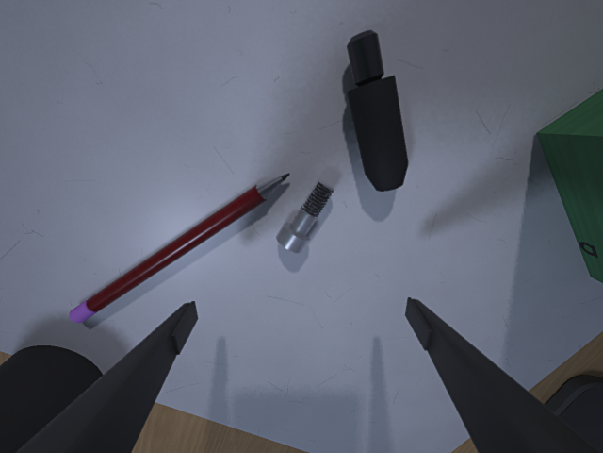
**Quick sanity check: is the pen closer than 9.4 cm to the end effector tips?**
yep

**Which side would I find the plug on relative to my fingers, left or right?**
right

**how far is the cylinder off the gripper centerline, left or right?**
left 11.3 cm

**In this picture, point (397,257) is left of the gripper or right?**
right

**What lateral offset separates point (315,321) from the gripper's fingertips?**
right 0.7 cm

